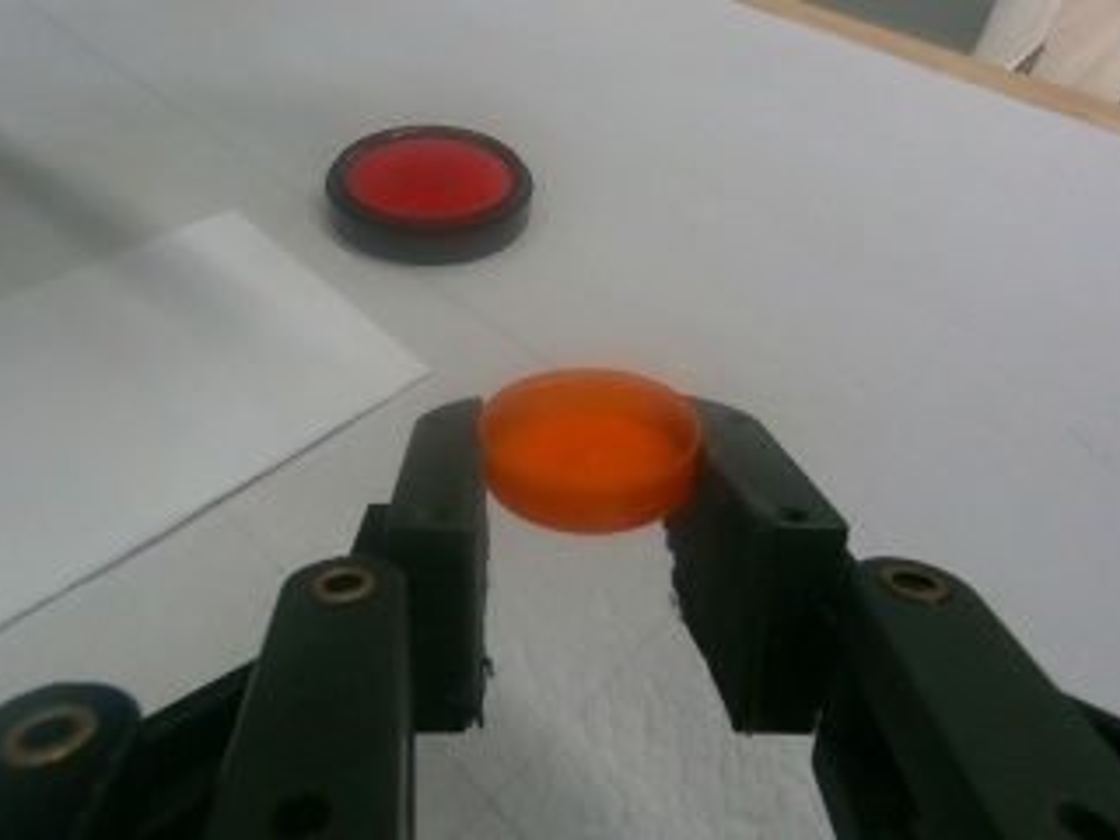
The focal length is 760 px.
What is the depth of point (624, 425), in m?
0.086
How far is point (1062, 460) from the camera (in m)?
0.197
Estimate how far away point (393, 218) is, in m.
0.236
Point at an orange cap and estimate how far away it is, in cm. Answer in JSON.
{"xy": [589, 432], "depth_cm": 8.5}
